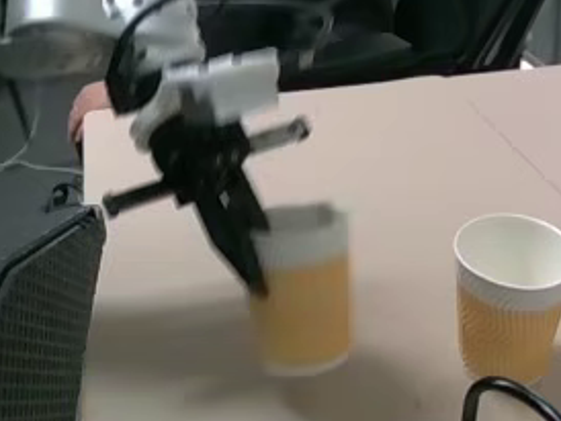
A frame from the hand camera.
estimated depth of the surface at column 175, row 166 (inches) = 17
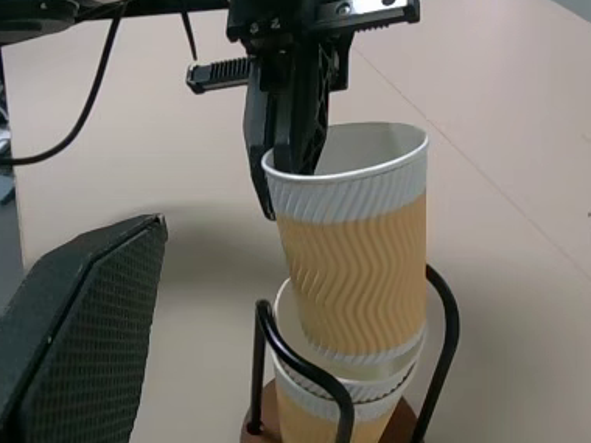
estimated depth of the surface at column 70, row 327 (inches) = 3
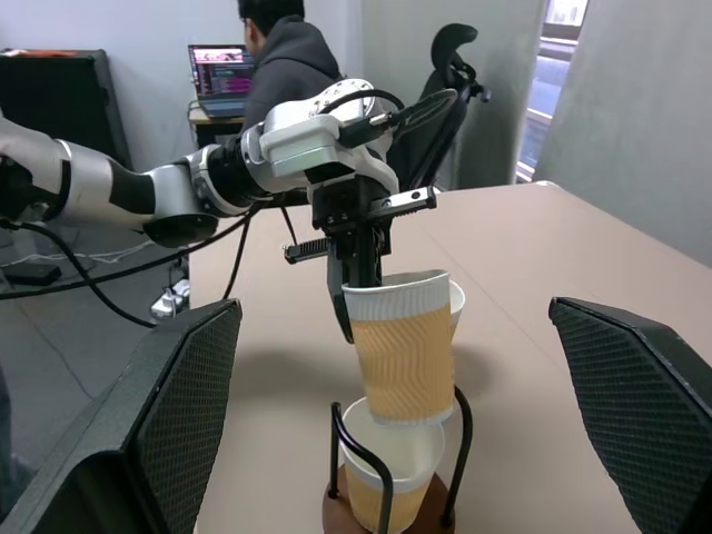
estimated depth of the person near column 285, row 55 (inches) = 45
